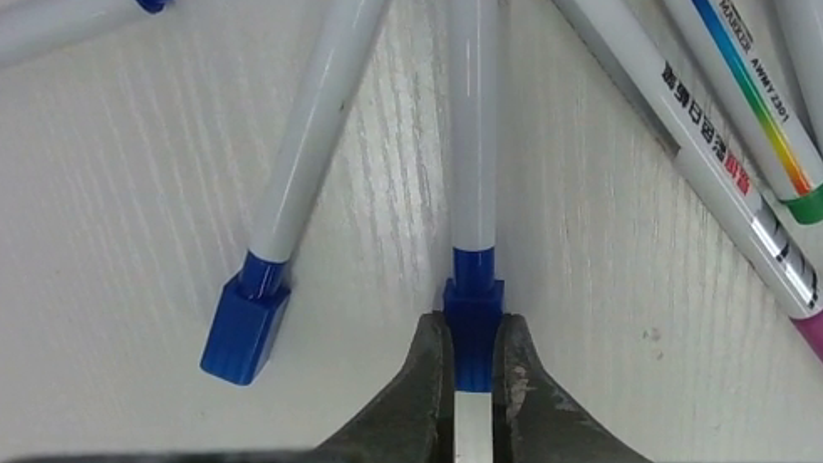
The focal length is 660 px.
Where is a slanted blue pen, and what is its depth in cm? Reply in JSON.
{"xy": [310, 138], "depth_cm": 13.3}
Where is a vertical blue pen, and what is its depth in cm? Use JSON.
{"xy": [473, 79], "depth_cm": 12.6}
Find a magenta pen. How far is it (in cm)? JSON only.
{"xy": [713, 168], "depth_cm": 12.7}
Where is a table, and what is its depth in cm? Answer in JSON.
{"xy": [109, 264], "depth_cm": 15.5}
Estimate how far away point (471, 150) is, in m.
0.131
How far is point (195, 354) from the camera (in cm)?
16.2
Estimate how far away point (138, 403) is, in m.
0.169
